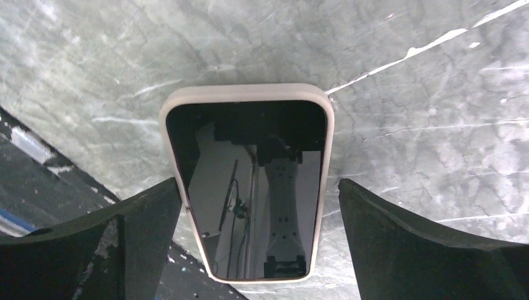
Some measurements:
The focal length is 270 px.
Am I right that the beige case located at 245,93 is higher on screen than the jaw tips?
Yes.

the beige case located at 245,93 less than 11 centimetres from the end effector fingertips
Yes.

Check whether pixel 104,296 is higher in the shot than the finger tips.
No.

